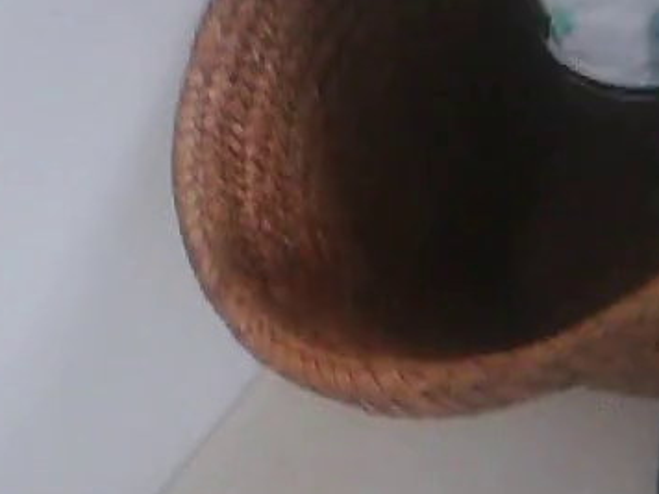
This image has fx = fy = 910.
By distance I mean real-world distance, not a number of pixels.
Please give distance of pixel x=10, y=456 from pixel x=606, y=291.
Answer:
36.3 cm
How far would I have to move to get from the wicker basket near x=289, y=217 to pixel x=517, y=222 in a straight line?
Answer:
17.4 cm
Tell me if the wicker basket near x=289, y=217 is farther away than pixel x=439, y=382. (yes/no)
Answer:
yes
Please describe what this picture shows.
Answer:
The picture shows a close, slightly blurry view into a brown woven basket with a dark interior, set against pale surfaces, with a whitish item bearing green marks partly visible at the upper right.
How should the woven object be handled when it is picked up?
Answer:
Grip the rim gently, without crushing it
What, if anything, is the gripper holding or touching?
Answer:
No gripper or held object is clearly visible
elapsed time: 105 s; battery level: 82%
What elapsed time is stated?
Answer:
105 s
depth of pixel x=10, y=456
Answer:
55.2 cm
